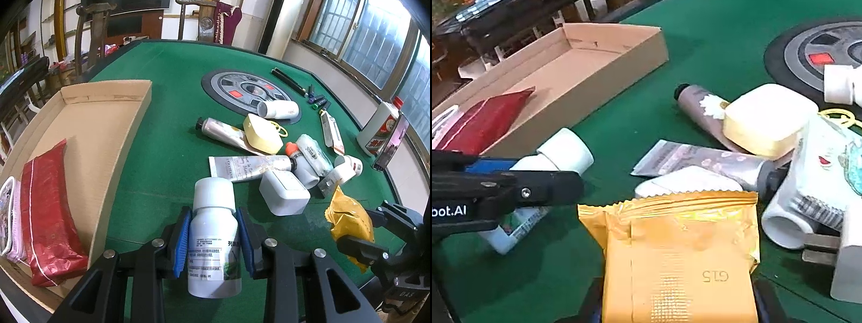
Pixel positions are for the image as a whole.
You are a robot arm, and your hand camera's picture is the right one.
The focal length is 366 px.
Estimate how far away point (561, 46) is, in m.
0.477
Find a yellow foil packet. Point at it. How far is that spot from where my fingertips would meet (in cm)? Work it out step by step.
Where the fingertips would meet: at (681, 293), depth: about 12.9 cm
Yellow foil packet: at (678, 293), depth: about 10.2 cm
Ahead = object depth - fingertip depth = 10.2 - 12.9 = -2.7 cm
Right of the fingertips: about -0.1 cm
Down from the fingertips: about -0.8 cm
Distance = sqrt(ahead^2 + right^2 + down^2) = sqrt((-2.7)^2 + (-0.1)^2 + (-0.8)^2) = 2.8 cm
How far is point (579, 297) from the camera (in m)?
0.190
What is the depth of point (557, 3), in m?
1.630
